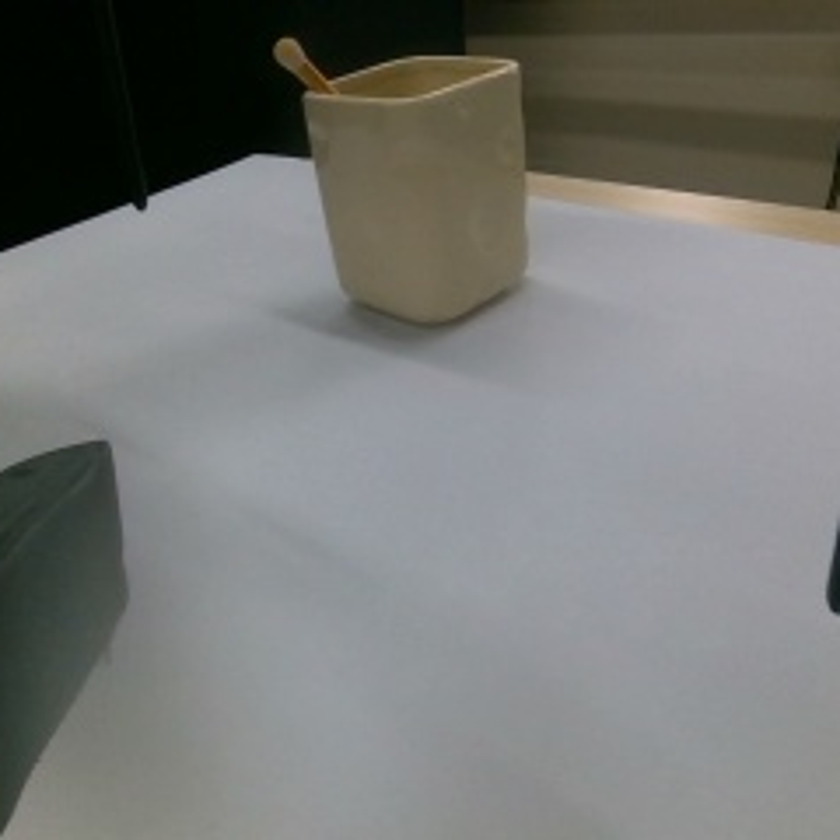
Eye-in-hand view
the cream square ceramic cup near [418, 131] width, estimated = 98 mm.
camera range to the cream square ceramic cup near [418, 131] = 318 mm.
